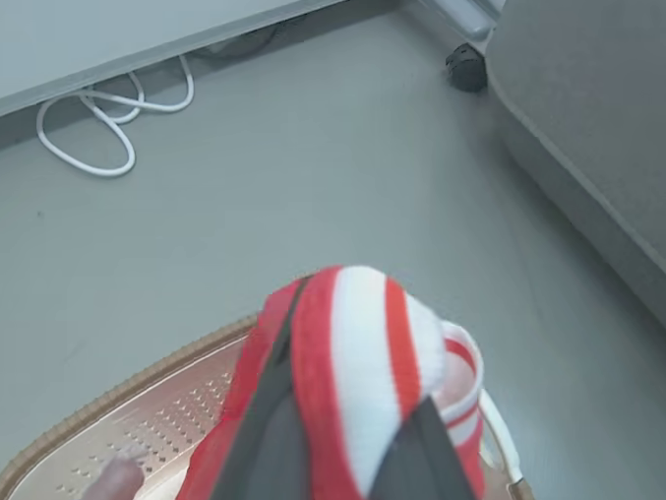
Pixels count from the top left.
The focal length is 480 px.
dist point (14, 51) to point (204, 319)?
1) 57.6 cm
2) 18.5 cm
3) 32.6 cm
3
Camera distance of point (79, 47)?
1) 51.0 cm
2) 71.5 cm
1
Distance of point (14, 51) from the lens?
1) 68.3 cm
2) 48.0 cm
2
